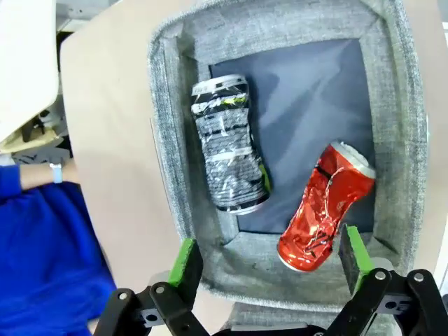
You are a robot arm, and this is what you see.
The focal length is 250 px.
How long is the dark can @ column 229, row 144 in reality? (Unit: m)
=> 0.134
What's the actual width across the dark can @ column 229, row 144? (Unit: m)
=> 0.052
whats closer to the camera the basket @ column 406, row 140 or the red can @ column 323, row 207
=> basket
